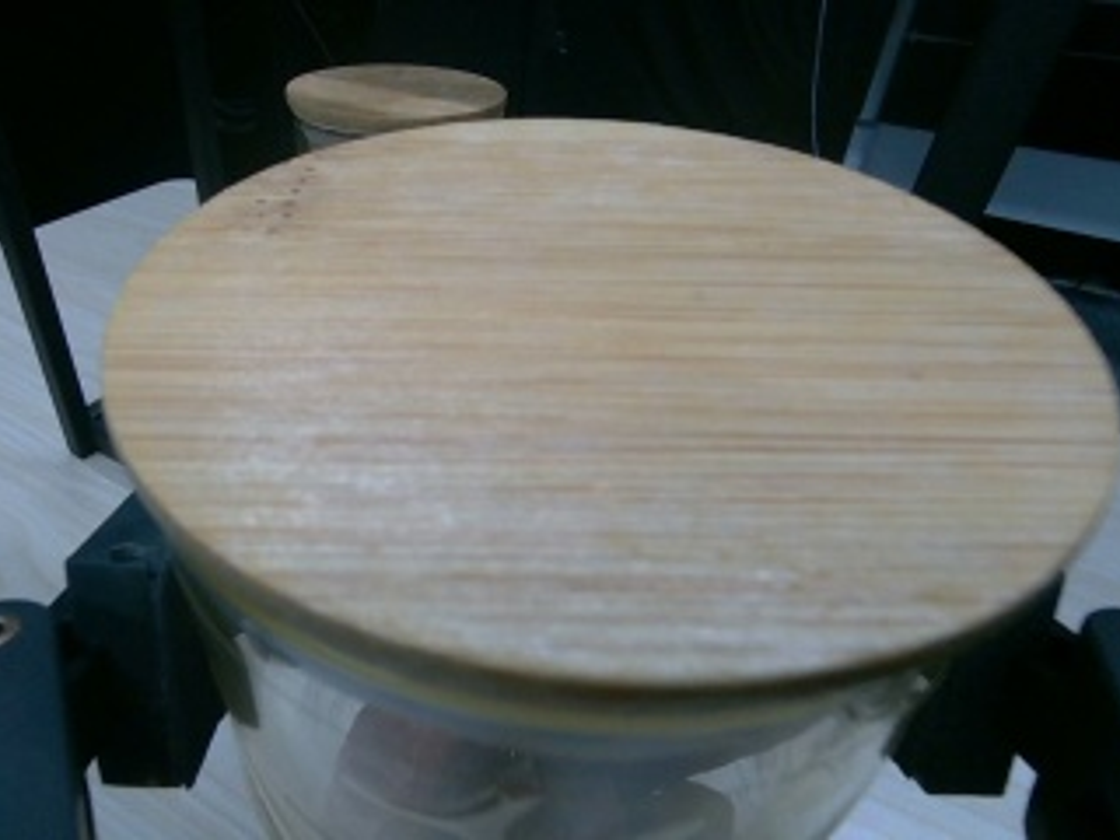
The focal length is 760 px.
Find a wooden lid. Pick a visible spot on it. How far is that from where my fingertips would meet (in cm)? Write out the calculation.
Where the fingertips would meet: pixel (513, 463), depth ~ 11.2 cm
Wooden lid: pixel (610, 418), depth ~ 6.0 cm
Ahead = object depth - fingertip depth = 6.0 - 11.2 = -5.2 cm
Right of the fingertips ~ 0.4 cm
Down from the fingertips ~ -0.7 cm
Straight-line distance = sqrt(ahead**2 + right**2 + down**2) = sqrt((-5.2)**2 + 0.4**2 + (-0.7)**2) = 5.3 cm
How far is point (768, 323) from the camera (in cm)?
6.9
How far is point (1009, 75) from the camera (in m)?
0.19
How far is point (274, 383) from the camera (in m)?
0.06
